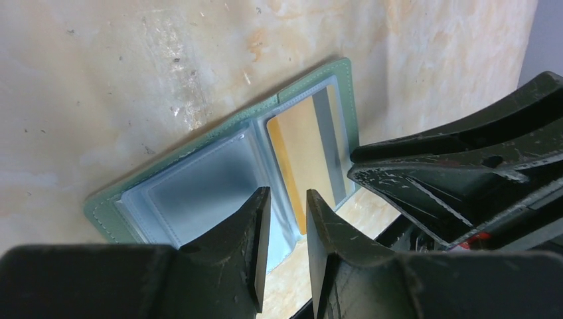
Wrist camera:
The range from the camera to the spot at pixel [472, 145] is 17.9 centimeters.
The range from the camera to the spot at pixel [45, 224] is 10.6 centimeters.
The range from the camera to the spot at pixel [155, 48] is 11.4 centimeters.
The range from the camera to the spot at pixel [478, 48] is 33.1 centimeters.
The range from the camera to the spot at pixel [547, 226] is 15.1 centimeters.
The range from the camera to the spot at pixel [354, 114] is 20.0 centimeters.
